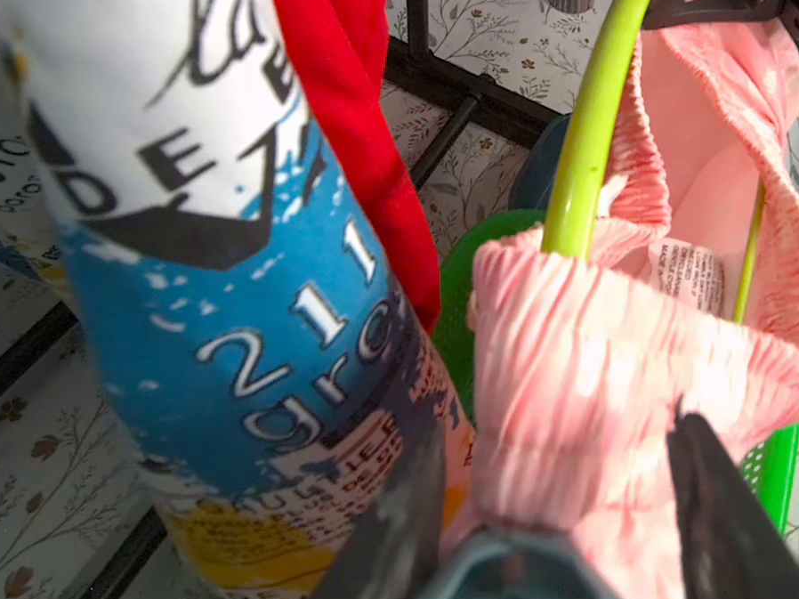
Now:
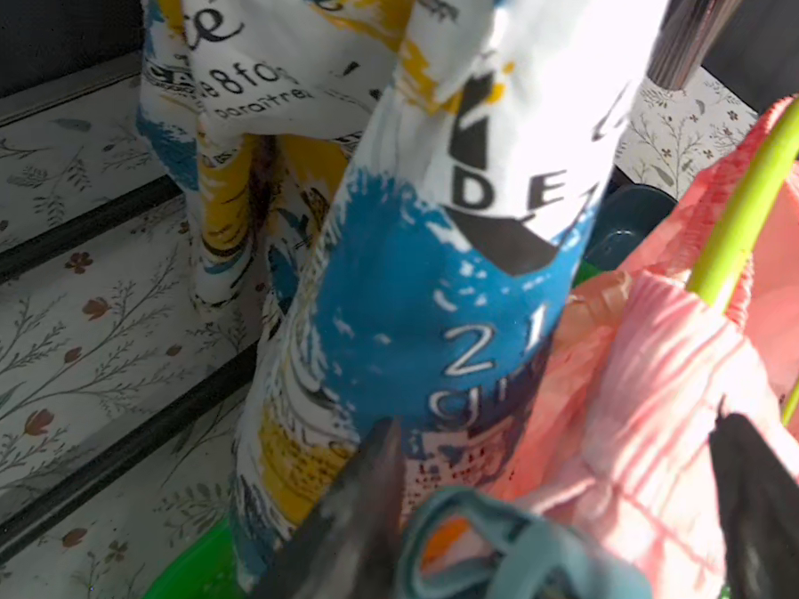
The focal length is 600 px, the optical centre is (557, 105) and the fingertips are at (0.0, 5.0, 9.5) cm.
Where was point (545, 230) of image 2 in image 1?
[222, 206]
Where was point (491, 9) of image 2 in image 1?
out of view
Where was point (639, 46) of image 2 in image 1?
out of view
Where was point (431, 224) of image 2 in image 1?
[86, 247]
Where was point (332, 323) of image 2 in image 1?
[106, 389]
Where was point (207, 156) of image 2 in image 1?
[35, 257]
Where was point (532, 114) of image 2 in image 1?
[74, 77]
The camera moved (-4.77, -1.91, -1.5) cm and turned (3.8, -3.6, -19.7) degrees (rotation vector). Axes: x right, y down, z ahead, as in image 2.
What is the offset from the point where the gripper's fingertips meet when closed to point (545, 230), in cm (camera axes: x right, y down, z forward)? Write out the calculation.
Same point in image 1: (222, 206)
Lens distortion: small
With the camera's turn undone = (222, 206) rotated by (-3.8, 3.6, 19.7) degrees = (247, 132)
Disparity in x = 247 - 545 = -298 px
Pixels from centre = 247 - 557 = -310 px
Depth = (focal length · move right - pixels from centre · move ahead) / disparity = (600 · (-4.77) - (-310) · (-1.5)) / (-298) = (-2862 - 465) / (-298) = -3327 / (-298) = 11.2 cm
Right of the camera = (x - centre x) · depth / focal length = (545 - 557) · 11.2 / 600 = -0.2 cm
Down from the camera = (y - centre y) · depth / focal length = (230 - 105) · 11.2 / 600 = 2.3 cm
Offset = (right, down, depth) - fingertips = (-0.2, 2.3, 11.2) - (0.0, 5.0, 9.5) = (-0.2, -2.7, 1.7) cm
Between the fingers? no
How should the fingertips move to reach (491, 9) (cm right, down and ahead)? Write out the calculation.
Same point in image 1: out of view, so can't triangulate
Depth by eye ≈ 8.9 cm
Right of the camera = (x - centre x) · depth / focal length = (491 - 557) · 8.9 / 600 = -1.0 cm
Down from the camera = (y - centre y) · depth / focal length = (9 - 105) · 8.9 / 600 = -1.4 cm
Offset = (right, down, depth) - fingertips = (-1.0, -1.4, 8.9) - (0.0, 5.0, 9.5) = (-1.0, -6.4, -0.6) cm
Between the fingers? no
